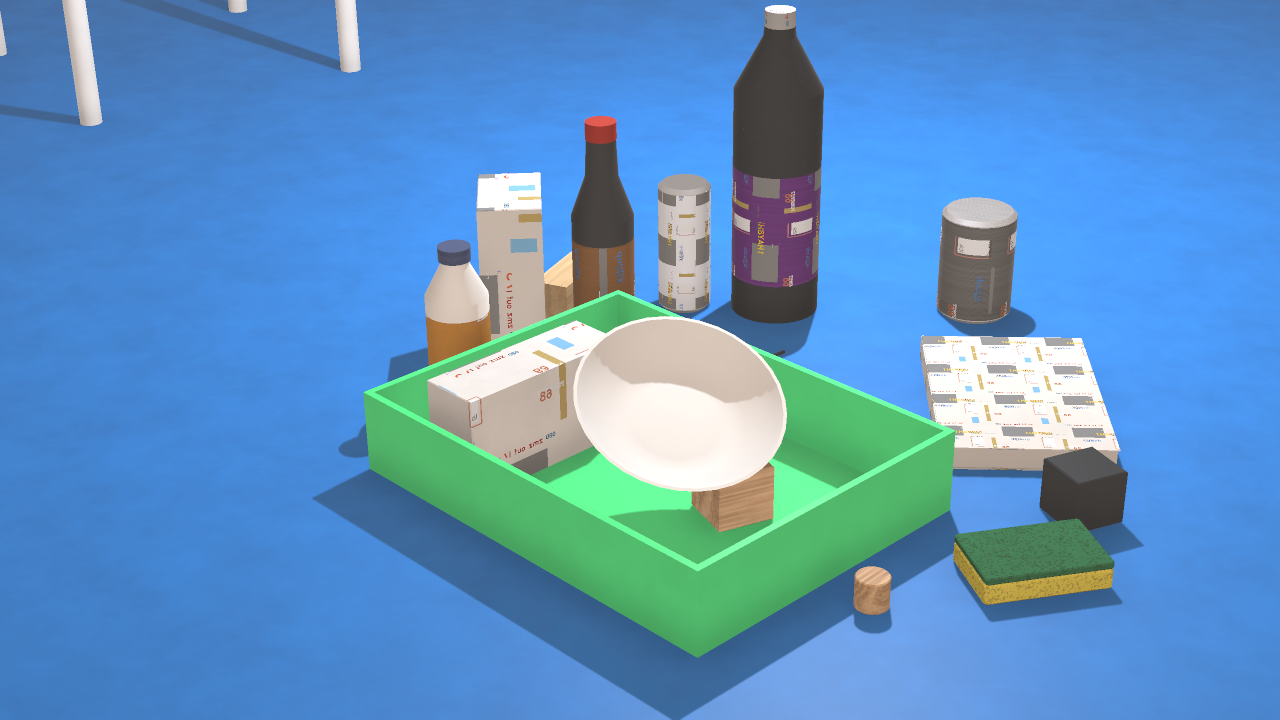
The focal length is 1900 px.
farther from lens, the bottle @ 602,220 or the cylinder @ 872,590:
bottle
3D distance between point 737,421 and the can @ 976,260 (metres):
0.42
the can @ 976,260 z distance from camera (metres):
1.88
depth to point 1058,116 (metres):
2.48
